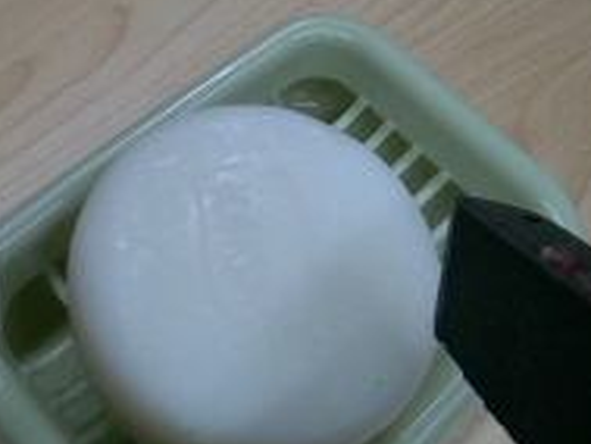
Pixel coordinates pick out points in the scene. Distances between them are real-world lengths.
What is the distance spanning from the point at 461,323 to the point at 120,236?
5.4cm

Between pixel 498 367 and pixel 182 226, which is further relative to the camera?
pixel 182 226

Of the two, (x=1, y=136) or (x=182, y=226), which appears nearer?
(x=182, y=226)

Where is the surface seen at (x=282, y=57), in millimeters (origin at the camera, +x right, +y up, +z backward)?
(-3, 38, -160)

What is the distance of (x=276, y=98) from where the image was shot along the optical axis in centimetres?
16.6

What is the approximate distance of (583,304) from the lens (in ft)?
0.261

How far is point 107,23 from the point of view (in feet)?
0.616

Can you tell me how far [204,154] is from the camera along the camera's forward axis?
4.65 inches

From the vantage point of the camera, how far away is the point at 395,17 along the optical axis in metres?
0.214

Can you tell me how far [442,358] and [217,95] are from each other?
72 millimetres

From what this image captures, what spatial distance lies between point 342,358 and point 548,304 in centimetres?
3.8

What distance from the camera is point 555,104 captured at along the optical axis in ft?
0.701

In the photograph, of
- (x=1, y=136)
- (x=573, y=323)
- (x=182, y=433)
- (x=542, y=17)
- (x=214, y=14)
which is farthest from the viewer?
(x=542, y=17)

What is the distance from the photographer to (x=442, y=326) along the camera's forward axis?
0.122 m

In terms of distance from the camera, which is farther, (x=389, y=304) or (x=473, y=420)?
(x=473, y=420)

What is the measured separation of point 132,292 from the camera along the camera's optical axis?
10.7 cm

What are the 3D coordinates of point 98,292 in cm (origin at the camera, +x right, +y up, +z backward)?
(-3.2, -1.1, -10.7)

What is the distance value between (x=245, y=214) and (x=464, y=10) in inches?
5.41

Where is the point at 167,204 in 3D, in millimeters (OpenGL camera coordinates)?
(-22, 3, -113)

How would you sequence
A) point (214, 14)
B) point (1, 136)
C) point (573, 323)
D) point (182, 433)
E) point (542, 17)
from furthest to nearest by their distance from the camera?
point (542, 17), point (214, 14), point (1, 136), point (182, 433), point (573, 323)

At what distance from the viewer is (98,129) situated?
17.3cm

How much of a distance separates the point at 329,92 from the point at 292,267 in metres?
0.069

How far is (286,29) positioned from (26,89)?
0.071m
